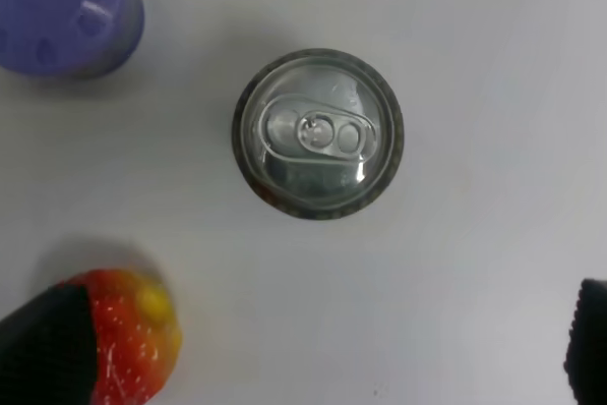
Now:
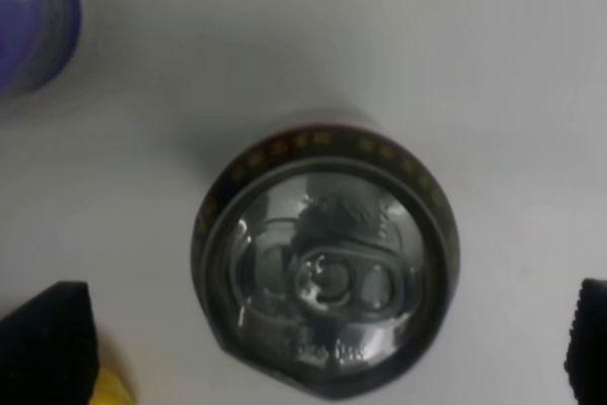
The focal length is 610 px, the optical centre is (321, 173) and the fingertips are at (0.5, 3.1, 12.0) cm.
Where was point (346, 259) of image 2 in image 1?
[329, 118]
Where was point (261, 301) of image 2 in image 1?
[277, 146]
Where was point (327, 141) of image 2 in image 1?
[318, 53]
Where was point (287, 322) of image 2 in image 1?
[292, 161]
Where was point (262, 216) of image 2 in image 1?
[279, 94]
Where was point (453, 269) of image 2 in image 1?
[399, 135]
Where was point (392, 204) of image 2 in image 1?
[359, 87]
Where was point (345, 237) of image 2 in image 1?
[328, 105]
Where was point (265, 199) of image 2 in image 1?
[281, 84]
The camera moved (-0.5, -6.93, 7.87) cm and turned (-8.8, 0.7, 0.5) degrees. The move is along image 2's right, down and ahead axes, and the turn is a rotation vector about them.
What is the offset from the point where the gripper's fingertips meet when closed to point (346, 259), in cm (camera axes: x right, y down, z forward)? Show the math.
Match in image 1: (329, 118)
Lens distortion: small
Without the rotation = (329, 118) rotated by (8.8, -0.7, -0.5) degrees = (321, 21)
Disparity in y = 21 - 259 = -238 px
Pixels from centre = 21 - 173 = -152 px
Depth = (focal length · move down - pixels from centre · move ahead) / disparity = (610 · (-6.93) - (-152) · 7.87) / (-238) = (-4227.3 - (-1196.24)) / (-238) = -3031.06 / (-238) = 12.7 cm
Right of the camera = (x - centre x) · depth / focal length = (346 - 321) · 12.7 / 610 = 0.5 cm
Down from the camera = (y - centre y) · depth / focal length = (259 - 173) · 12.7 / 610 = 1.8 cm
From the fingertips = (right, down, depth) - fingertips = (0.5, 1.8, 12.7) - (0.5, 3.1, 12.0) = (0.0, -1.3, 0.7) cm
Between the fingers? maybe
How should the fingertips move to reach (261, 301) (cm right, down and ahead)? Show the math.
Match in image 1: (277, 146)
Lens distortion: small
Without the rotation = (277, 146) rotated by (8.8, -0.7, -0.5) degrees = (268, 51)
Disparity in y = 51 - 301 = -250 px
Pixels from centre = 51 - 173 = -122 px
Depth = (focal length · move down - pixels from centre · move ahead) / disparity = (610 · (-6.93) - (-122) · 7.87) / (-250) = (-4227.3 - (-960.14)) / (-250) = -3267.16 / (-250) = 13.1 cm
Right of the camera = (x - centre x) · depth / focal length = (261 - 321) · 13.1 / 610 = -1.3 cm
Down from the camera = (y - centre y) · depth / focal length = (301 - 173) · 13.1 / 610 = 2.7 cm
From the fingertips = (right, down, depth) - fingertips = (-1.3, 2.7, 13.1) - (0.5, 3.1, 12.0) = (-1.8, -0.4, 1.1) cm
Between the fingers? maybe
